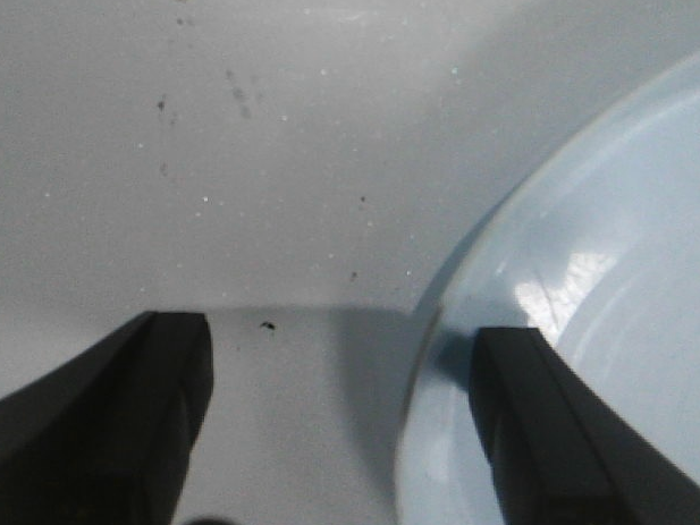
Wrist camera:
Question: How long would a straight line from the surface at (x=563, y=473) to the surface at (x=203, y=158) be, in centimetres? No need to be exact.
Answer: about 8 cm

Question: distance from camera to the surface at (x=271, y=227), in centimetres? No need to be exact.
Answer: about 12 cm

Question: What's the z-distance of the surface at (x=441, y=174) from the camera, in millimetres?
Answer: about 114 mm

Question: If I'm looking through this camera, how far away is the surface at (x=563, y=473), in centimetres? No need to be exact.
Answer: about 8 cm

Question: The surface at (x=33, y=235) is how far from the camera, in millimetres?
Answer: about 115 mm

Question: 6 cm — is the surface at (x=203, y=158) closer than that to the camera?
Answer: no

